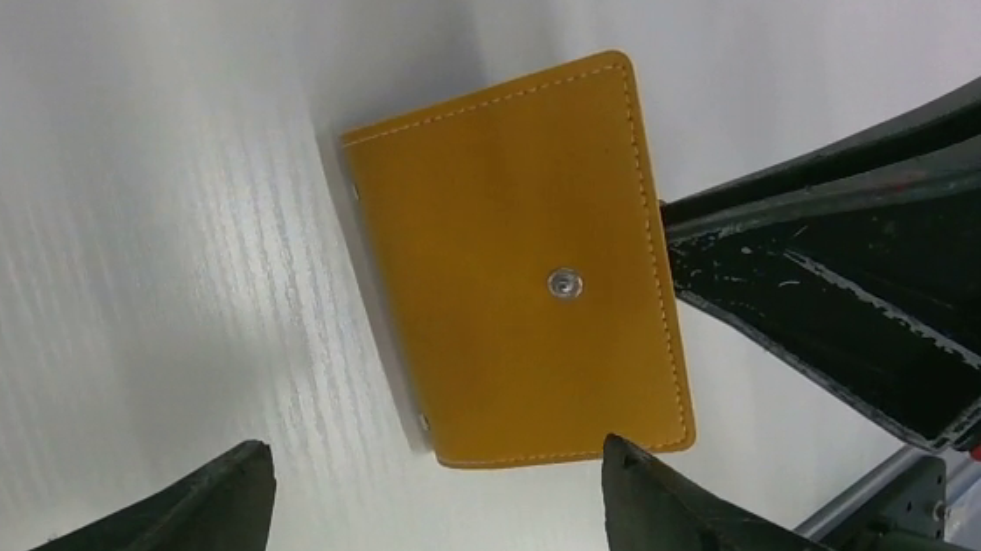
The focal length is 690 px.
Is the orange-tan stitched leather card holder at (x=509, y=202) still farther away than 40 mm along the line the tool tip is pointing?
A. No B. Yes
B
